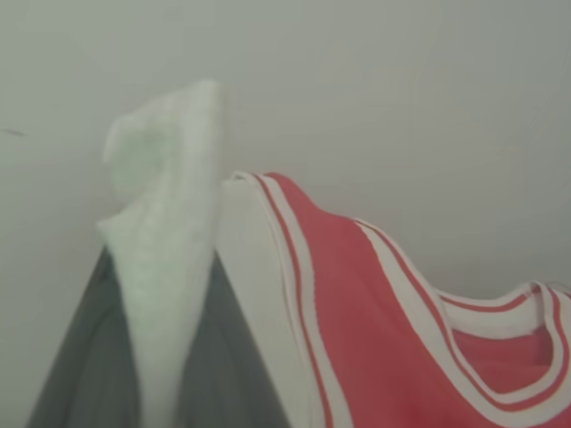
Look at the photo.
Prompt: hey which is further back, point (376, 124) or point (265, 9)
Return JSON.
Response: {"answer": "point (376, 124)"}

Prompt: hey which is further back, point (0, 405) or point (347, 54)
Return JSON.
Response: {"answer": "point (0, 405)"}

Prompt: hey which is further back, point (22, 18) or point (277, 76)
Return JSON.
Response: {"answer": "point (277, 76)"}

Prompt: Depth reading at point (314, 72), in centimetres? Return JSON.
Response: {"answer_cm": 25.5}

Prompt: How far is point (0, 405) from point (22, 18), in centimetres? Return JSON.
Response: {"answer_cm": 27.5}

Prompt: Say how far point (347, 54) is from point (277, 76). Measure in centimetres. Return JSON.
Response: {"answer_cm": 3.8}

